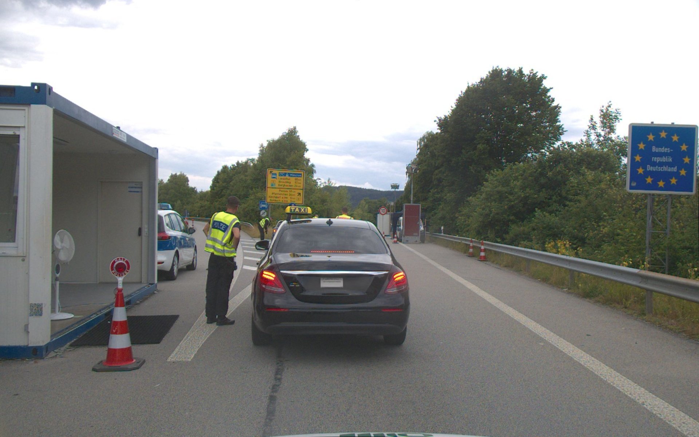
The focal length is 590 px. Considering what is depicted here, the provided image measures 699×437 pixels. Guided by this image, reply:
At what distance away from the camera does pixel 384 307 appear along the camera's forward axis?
6.10 metres

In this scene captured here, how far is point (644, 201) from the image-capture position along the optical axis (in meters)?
16.3

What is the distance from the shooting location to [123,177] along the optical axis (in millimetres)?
12016

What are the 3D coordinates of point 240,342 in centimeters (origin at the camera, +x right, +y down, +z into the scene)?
(-149, 157, 761)

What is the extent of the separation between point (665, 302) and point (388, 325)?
608 centimetres

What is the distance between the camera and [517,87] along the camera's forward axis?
4200 cm

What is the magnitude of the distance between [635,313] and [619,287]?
1543 millimetres

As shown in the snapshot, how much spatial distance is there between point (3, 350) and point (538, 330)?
656cm

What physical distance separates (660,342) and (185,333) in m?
6.13

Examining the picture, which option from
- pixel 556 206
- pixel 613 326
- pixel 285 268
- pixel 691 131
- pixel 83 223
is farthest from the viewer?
pixel 556 206

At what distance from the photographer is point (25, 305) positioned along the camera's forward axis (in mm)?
6203

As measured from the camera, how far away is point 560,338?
25.4 ft

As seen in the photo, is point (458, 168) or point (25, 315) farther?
point (458, 168)

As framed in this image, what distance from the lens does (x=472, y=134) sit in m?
41.5

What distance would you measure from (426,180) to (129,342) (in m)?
56.8

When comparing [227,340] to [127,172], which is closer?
[227,340]

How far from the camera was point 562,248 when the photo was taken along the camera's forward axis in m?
17.3

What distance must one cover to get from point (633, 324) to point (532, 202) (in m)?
15.3

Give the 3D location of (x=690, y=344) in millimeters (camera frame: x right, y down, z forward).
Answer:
(4264, 1572, 7476)

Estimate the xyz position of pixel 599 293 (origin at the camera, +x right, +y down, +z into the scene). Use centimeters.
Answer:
(499, 153, 1201)

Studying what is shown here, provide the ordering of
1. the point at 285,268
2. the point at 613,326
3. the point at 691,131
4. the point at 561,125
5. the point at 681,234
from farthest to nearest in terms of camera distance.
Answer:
the point at 561,125
the point at 681,234
the point at 691,131
the point at 613,326
the point at 285,268

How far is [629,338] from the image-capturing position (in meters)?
7.85
